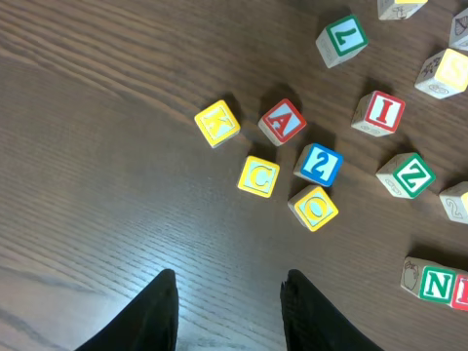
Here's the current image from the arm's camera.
[request] Is the green-faced cube at 343,40 found to the left or right of the yellow block at 215,120 in this wrist-cam image?
[reply] right
[request] Is a finger opening of 2.5 inches wide enough for the yellow block at 215,120? Return a boolean.
[reply] true
[request] To head to the yellow block at 215,120, should the green-faced cube at 343,40 move down or up in the image?
[reply] down
